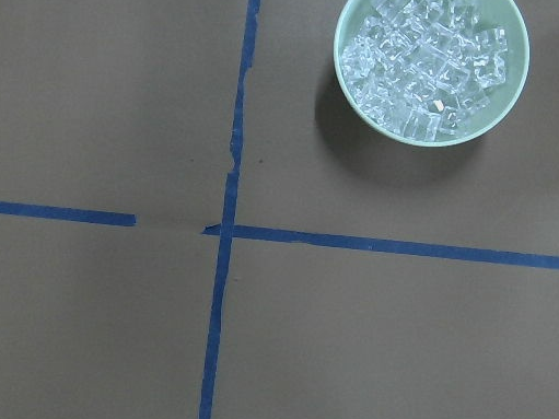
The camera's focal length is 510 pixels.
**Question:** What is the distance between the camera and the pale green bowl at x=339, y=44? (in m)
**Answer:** 0.352 m

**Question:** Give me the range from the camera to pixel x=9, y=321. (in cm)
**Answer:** 40.0 cm

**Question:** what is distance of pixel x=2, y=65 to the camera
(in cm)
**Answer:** 41.0 cm

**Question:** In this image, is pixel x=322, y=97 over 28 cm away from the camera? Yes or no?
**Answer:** Yes

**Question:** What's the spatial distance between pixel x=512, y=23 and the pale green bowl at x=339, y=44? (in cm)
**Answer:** 12.4 cm

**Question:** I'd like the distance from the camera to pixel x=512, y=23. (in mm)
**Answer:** 351 mm

